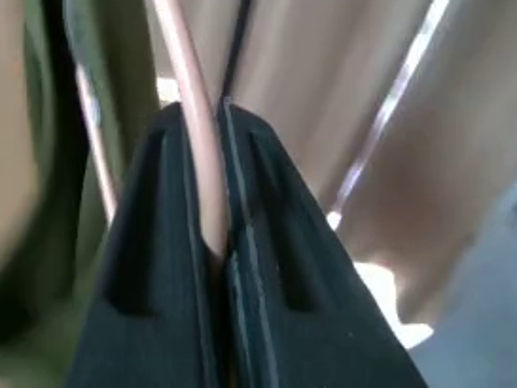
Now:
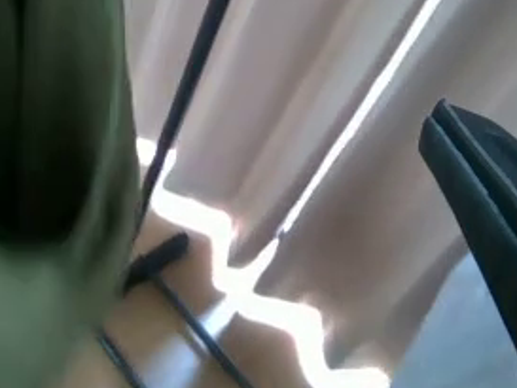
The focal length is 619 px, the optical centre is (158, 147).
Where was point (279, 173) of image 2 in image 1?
[338, 137]
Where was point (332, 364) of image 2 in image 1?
[404, 318]
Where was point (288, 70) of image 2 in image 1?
[335, 38]
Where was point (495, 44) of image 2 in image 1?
out of view
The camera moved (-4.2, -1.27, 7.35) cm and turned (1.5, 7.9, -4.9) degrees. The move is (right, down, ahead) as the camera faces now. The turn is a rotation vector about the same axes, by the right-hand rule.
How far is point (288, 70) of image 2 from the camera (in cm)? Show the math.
Same point in image 1: (335, 38)
Lens distortion: small
With the camera's turn undone = (335, 38) rotated by (-1.5, -7.9, 4.9) degrees = (253, 69)
Disparity in x = 253 - 288 = -35 px
Pixels from centre = 253 - 158 = 95 px
Depth = (focal length * move right - pixels from centre * move ahead) / disparity = (619 * (-4.2) - 95 * 7.35) / (-35) = (-2599.8 - 698.25) / (-35) = -3298.05 / (-35) = 94.2 cm
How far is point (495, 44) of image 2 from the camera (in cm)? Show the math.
Same point in image 1: out of view, so can't triangulate
Depth ~ 67.9 cm
